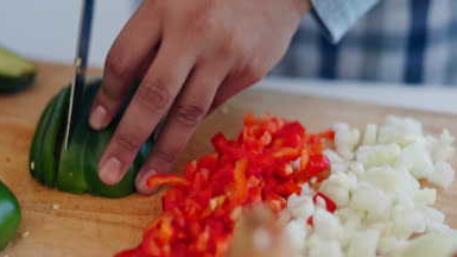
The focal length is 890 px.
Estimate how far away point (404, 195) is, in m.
0.530
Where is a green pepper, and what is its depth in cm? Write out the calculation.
Location: (77, 150)
Edges: (43, 112), (122, 196)
Apparent size = sqrt((122 - 43)**2 + (196 - 112)**2) = 115 px
Actual size ~ 7.2 cm
Distance from the camera = focal length * actual size / apparent size = 890 * 7.2 / 115 = 55.7 cm
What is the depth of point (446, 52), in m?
0.748
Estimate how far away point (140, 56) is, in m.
0.534
